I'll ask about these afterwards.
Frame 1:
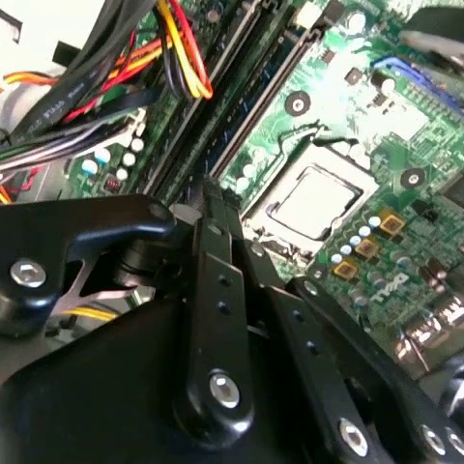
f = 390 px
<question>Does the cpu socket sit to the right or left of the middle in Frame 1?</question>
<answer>right</answer>
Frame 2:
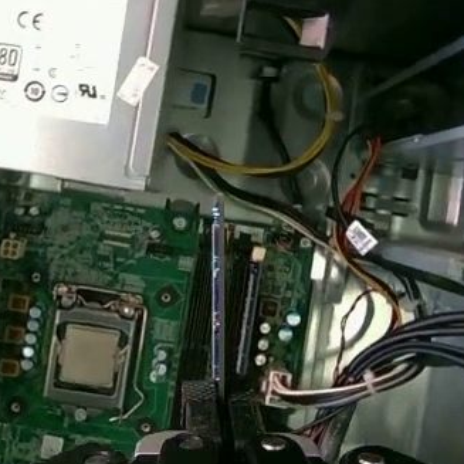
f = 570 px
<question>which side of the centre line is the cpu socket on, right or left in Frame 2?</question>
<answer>left</answer>
